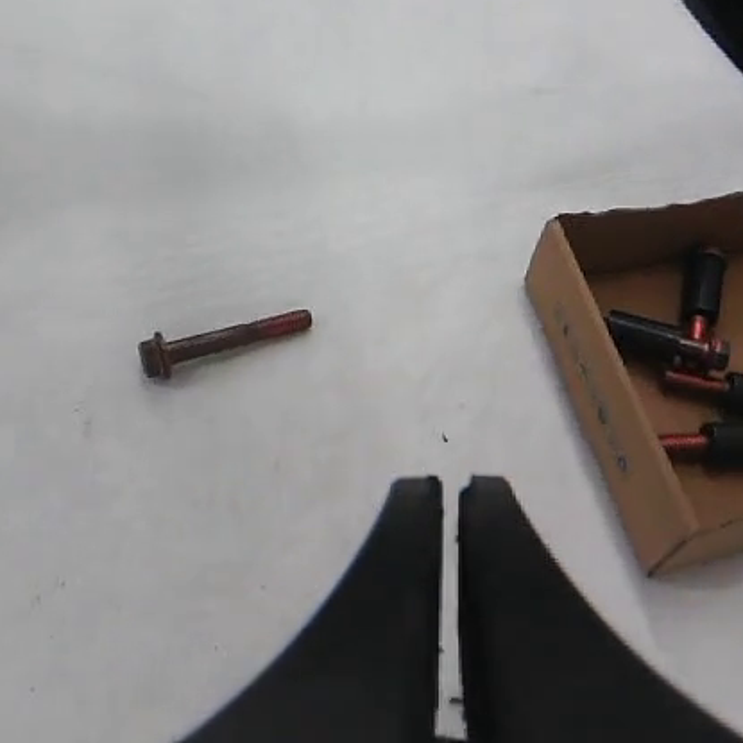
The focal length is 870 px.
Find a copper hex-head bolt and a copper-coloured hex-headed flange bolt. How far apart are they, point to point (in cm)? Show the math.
Copper hex-head bolt: pixel (160, 353), depth ≈ 36.5 cm
Copper-coloured hex-headed flange bolt: pixel (724, 446), depth ≈ 38.4 cm
Offset in the image plane ≈ 24.4 cm
Depth offset = 38.4 - 36.5 = 1.9 cm
Straight-line distance = sqrt(offset in the image plane^2 + depth offset^2) = sqrt(24.4^2 + 1.9^2) = 24.5 cm
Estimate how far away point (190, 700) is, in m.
0.307
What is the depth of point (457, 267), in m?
0.435
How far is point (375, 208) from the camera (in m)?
0.448
